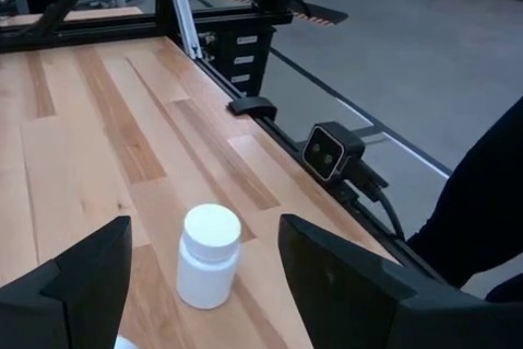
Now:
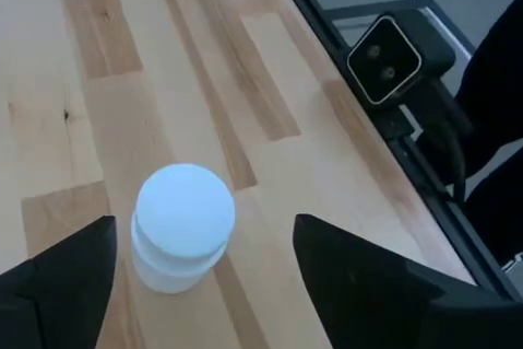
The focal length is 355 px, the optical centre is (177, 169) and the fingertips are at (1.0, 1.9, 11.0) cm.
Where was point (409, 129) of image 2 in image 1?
[355, 195]
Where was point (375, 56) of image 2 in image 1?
[317, 150]
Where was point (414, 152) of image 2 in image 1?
[363, 210]
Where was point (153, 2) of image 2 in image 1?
[167, 136]
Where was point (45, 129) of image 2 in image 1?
[106, 214]
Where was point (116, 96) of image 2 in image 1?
[151, 193]
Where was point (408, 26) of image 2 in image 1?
[330, 130]
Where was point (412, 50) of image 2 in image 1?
[335, 142]
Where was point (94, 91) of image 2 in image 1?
[136, 190]
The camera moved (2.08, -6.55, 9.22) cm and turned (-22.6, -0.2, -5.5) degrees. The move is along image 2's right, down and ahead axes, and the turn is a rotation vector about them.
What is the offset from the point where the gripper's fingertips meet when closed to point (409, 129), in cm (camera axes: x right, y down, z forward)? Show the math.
Match in image 1: (355, 195)
Lens distortion: small
With the camera's turn undone = (355, 195) rotated by (22.6, 0.2, 5.5) degrees = (367, 69)
Parallax in y = 69 - 129 = -60 px
Pixels from centre = 69 - 169 = -100 px
Depth = (focal length * move down - pixels from centre * move ahead) / parallax = (355 * (-6.55) - (-100) * 9.22) / (-60) = (-2325.25 - (-922)) / (-60) = -1403.25 / (-60) = 23.4 cm
Right of the camera ~ 15.5 cm
Down from the camera ~ -2.7 cm
From the fingertips = (right, down, depth) - fingertips = (15.5, -2.7, 23.4) - (1.0, 1.9, 11.0) = (14.5, -4.6, 12.4) cm
Would closing now pinch that exact spot? no
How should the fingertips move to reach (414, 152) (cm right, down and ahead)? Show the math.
Match in image 1: (363, 210)
Lens distortion: small
With the camera's turn undone = (363, 210) rotated by (22.6, 0.2, 5.5) degrees = (371, 86)
Parallax in y = 86 - 152 = -66 px
Pixels from centre = 86 - 169 = -83 px
Depth = (focal length * move down - pixels from centre * move ahead) / parallax = (355 * (-6.55) - (-83) * 9.22) / (-66) = (-2325.25 - (-765.26)) / (-66) = -1559.99 / (-66) = 23.6 cm
Right of the camera ~ 16.0 cm
Down from the camera ~ -1.2 cm
From the fingertips = (right, down, depth) - fingertips = (16.0, -1.2, 23.6) - (1.0, 1.9, 11.0) = (15.0, -3.1, 12.6) cm
Would closing now pinch that exact spot? no
